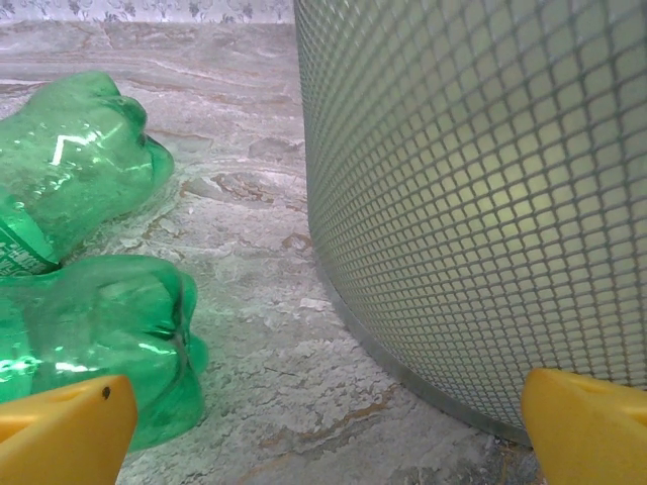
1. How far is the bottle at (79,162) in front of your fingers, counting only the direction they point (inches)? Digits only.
3.4
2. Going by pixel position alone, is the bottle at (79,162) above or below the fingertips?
above
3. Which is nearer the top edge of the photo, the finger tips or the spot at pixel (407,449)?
the finger tips
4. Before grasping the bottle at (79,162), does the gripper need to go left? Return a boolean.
true
